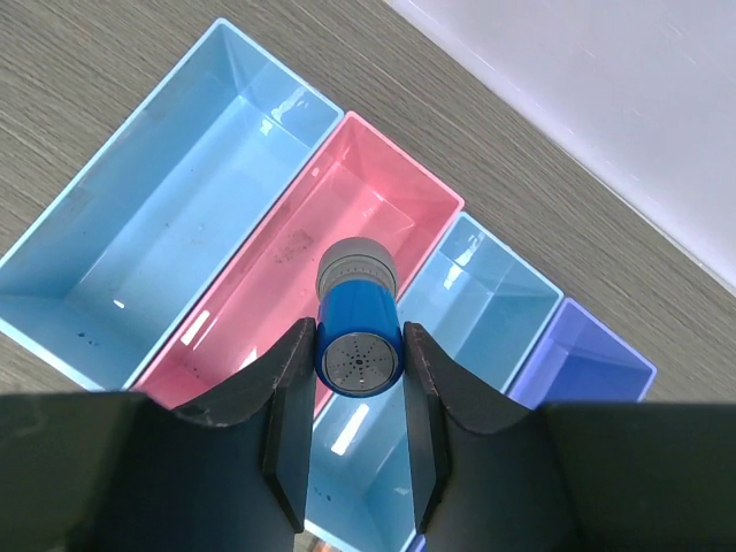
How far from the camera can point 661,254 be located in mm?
340

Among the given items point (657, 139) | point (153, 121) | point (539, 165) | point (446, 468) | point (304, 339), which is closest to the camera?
point (446, 468)

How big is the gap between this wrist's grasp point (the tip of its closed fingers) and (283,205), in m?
0.097

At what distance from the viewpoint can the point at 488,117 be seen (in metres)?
0.314

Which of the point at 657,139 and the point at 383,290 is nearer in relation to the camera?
the point at 383,290

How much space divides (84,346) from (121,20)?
7.68 inches

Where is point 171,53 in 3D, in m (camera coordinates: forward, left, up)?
(0.271, 0.120, 0.135)

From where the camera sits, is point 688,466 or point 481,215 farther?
point 481,215

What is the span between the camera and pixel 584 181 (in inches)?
12.94

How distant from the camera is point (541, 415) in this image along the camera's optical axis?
1.40 inches

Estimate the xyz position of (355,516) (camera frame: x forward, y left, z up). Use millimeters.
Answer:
(241, 7, -130)

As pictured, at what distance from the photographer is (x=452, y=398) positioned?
0.081 m

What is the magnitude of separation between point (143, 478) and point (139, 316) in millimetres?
244

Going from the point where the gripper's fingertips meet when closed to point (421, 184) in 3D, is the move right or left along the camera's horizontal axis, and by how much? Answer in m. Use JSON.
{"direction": "right", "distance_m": 0.030}

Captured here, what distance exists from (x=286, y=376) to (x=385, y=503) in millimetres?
203

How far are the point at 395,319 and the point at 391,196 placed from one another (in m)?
0.150

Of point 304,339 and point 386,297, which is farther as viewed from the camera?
point 386,297

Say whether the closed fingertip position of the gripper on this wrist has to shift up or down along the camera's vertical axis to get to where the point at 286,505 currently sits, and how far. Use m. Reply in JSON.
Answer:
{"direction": "down", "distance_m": 0.026}

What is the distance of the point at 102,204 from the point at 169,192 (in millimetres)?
46

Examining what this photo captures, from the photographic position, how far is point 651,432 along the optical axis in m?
0.033

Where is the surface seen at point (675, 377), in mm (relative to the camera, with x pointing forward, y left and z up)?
(338, -232, -77)

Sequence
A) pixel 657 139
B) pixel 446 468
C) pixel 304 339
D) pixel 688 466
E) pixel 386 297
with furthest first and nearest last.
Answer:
1. pixel 657 139
2. pixel 386 297
3. pixel 304 339
4. pixel 446 468
5. pixel 688 466

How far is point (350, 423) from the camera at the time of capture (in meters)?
0.280

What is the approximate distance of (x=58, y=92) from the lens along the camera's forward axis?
0.843 feet

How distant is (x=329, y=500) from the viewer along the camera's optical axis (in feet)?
0.783

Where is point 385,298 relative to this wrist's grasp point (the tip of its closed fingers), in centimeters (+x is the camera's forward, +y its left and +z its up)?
(0.3, -0.8, 1.0)

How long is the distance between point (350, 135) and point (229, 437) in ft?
0.688
